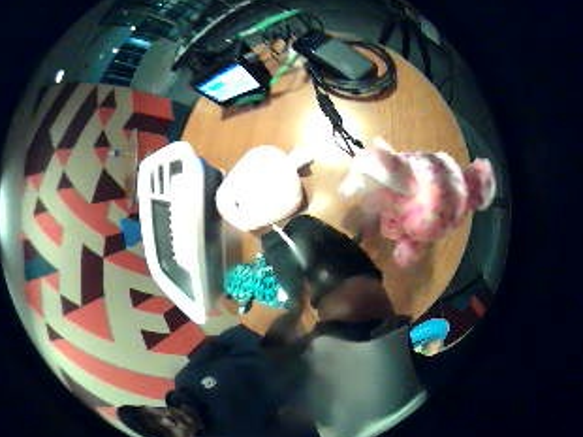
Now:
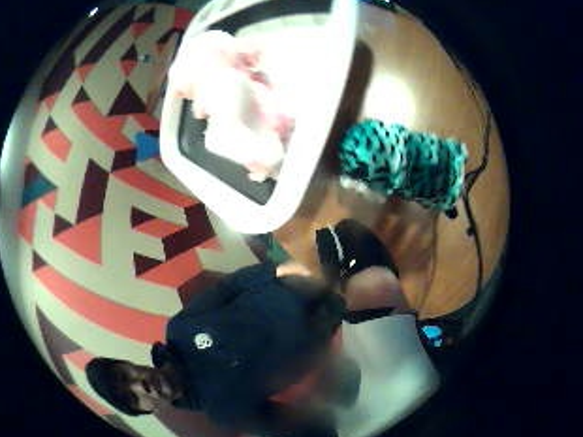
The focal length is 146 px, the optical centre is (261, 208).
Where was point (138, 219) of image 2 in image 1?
[137, 299]
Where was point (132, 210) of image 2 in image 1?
[131, 291]
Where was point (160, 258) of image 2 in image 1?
[166, 332]
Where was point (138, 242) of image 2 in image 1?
[142, 319]
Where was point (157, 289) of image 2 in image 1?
[167, 358]
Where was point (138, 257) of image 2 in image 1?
[145, 332]
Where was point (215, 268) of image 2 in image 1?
[217, 332]
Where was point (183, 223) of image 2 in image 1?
hidden
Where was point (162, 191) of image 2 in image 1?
hidden
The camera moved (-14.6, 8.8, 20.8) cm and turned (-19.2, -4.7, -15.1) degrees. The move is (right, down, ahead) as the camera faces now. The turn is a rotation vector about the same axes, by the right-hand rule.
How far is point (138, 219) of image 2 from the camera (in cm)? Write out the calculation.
Same point in image 1: (137, 299)
Lens distortion: too large to triangulate
Depth by eye ≈ 115.4 cm
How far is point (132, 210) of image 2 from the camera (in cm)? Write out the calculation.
Same point in image 1: (131, 291)
Lens distortion: too large to triangulate
Depth by eye ≈ 117.0 cm
